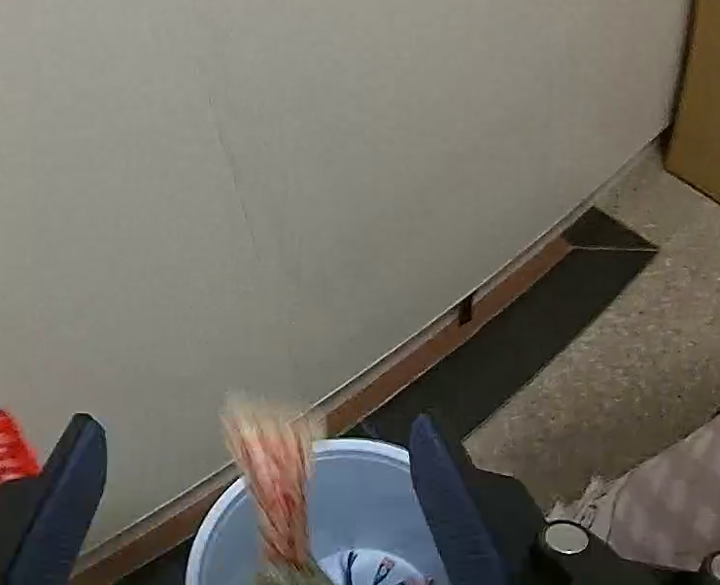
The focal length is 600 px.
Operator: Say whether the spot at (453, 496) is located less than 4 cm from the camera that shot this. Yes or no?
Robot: No.
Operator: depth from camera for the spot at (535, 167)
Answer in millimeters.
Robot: It's about 776 mm away.
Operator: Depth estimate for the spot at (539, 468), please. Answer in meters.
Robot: Maybe 0.749 m.
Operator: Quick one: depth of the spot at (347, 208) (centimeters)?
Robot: The camera is 57.5 cm from the spot at (347, 208).
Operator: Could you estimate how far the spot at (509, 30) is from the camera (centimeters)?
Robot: Maybe 58.2 cm.
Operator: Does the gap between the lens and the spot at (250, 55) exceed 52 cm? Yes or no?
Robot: No.
